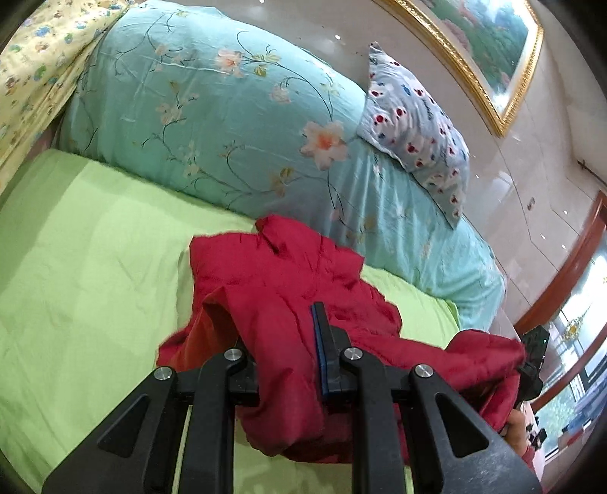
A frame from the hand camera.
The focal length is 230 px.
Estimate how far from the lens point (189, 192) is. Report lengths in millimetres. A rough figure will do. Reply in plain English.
Estimated at 449mm.
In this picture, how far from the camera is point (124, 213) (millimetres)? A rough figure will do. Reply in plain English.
331mm.
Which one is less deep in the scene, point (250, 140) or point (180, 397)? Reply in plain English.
Pretty sure it's point (180, 397).
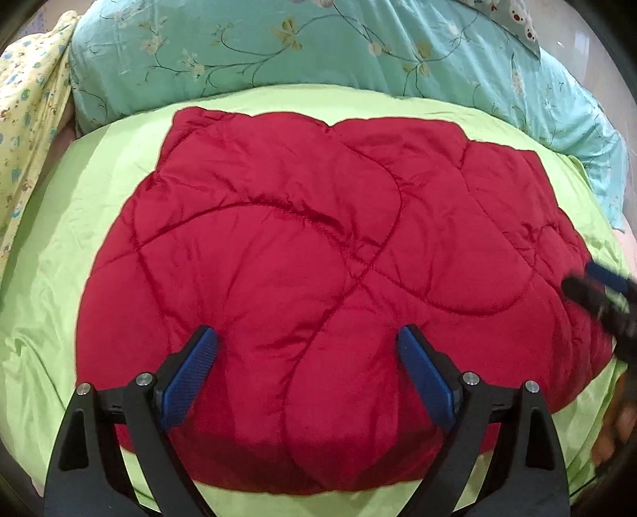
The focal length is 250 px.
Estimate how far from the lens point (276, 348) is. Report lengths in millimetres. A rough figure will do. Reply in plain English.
Estimated at 98mm.
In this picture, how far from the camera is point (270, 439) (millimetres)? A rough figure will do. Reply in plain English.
82mm.
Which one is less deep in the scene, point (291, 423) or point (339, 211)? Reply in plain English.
Pretty sure it's point (291, 423).
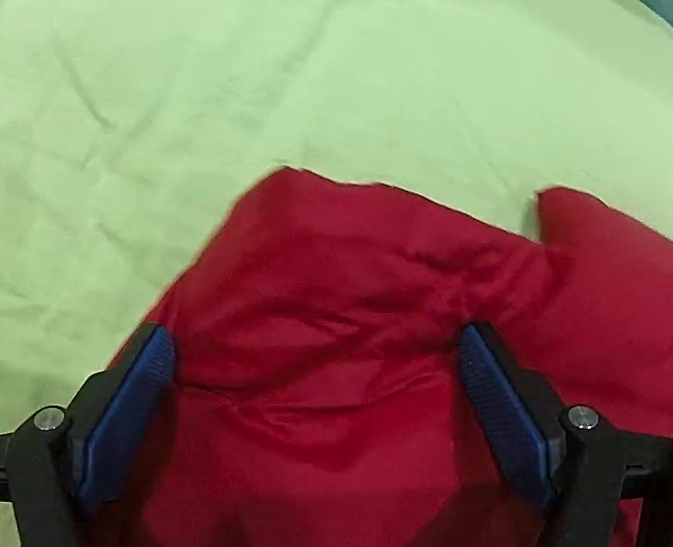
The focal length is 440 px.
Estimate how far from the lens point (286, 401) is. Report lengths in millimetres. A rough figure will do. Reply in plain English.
Estimated at 111mm.
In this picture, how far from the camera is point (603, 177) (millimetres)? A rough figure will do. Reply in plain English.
176mm.
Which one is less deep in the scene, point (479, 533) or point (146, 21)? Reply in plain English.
Pretty sure it's point (479, 533).
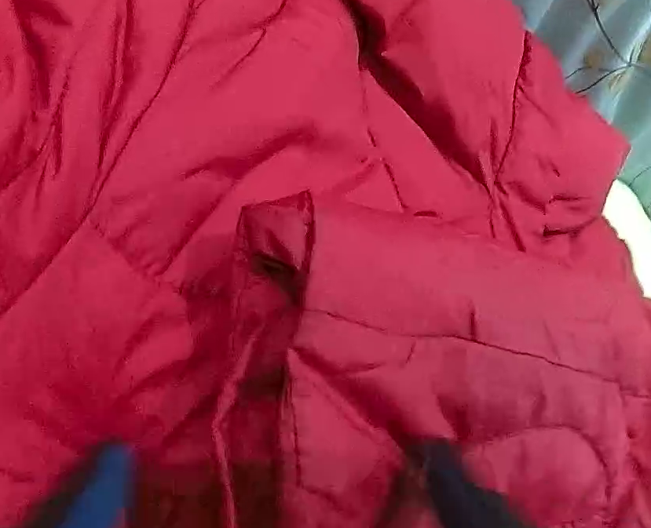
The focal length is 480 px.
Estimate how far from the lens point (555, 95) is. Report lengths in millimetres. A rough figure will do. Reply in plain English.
Estimated at 249mm.
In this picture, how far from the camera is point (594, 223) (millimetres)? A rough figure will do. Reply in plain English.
308mm.
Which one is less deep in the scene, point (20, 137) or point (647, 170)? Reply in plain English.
Pretty sure it's point (20, 137).
